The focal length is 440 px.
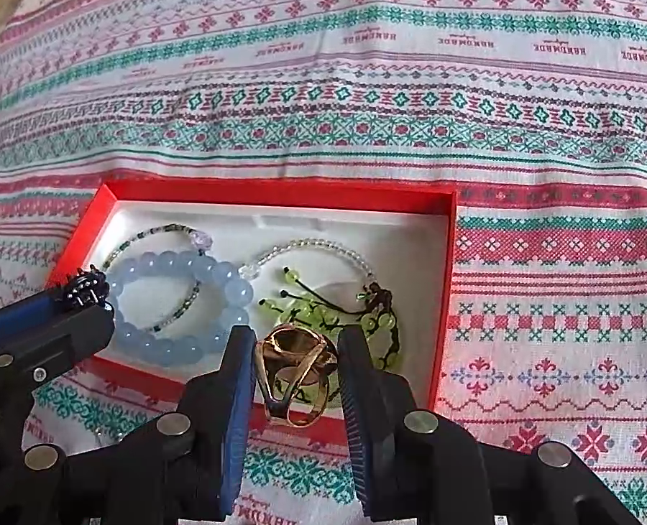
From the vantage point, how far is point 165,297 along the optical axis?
0.633 ft

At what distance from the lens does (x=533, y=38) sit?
26.7 centimetres

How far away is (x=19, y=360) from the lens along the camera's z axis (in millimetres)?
113

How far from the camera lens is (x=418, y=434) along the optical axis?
77mm

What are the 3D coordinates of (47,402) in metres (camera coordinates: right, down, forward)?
(-0.150, 0.081, 0.201)

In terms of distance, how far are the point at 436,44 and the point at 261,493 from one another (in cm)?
29.6

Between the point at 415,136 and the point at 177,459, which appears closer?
the point at 177,459

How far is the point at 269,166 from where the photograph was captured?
0.26 meters

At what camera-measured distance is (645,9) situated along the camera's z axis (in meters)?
0.24

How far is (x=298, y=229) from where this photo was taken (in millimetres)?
194

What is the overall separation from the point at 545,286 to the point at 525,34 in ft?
0.65

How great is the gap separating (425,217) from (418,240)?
10mm

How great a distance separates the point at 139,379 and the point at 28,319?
0.05 m

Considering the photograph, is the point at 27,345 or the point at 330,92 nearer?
the point at 27,345

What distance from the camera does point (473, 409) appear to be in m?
0.17

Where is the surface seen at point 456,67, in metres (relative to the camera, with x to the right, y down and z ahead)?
(0.091, -0.130, 0.268)

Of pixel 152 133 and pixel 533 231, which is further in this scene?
pixel 152 133
